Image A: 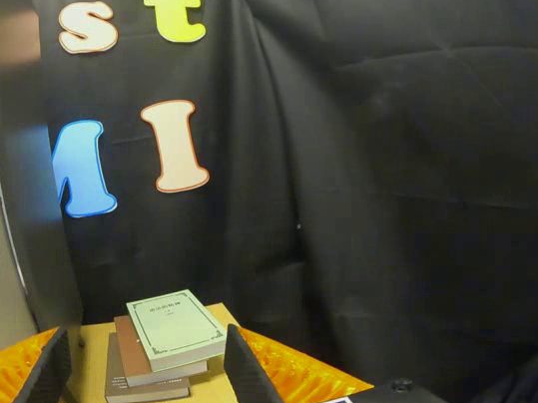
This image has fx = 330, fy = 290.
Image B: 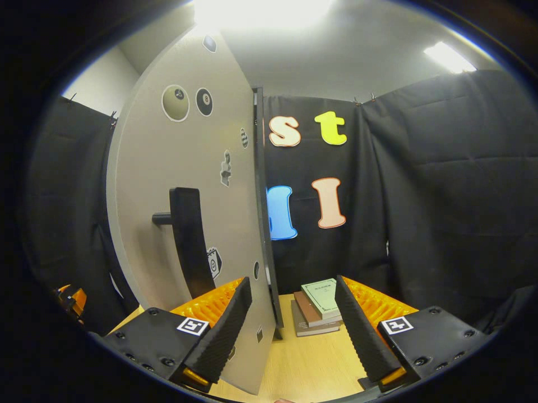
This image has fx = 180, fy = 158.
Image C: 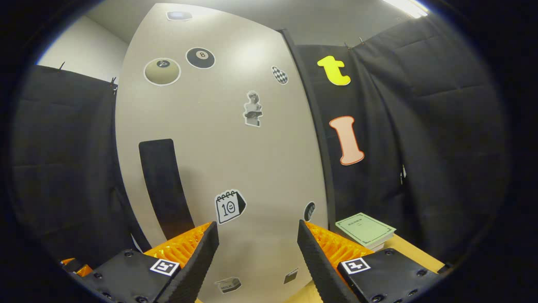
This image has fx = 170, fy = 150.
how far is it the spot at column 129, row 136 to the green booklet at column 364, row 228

76.3 cm

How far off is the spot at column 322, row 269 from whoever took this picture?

7.2 cm

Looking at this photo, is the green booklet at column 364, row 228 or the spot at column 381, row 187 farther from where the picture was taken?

The spot at column 381, row 187

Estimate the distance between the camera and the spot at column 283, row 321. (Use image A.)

93.9 cm

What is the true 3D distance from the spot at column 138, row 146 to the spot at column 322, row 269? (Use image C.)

18.8 cm

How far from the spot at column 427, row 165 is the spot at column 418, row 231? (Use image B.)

35.3 cm

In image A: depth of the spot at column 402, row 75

62.8 cm

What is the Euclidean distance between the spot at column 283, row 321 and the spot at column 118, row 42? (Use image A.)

106.9 cm

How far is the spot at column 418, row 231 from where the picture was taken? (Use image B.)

60.4 cm

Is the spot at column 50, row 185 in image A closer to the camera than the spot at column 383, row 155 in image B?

Yes

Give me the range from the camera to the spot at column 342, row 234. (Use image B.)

88.0 cm

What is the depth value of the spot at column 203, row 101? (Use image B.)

20.2 cm

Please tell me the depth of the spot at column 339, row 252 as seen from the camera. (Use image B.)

87.4 cm

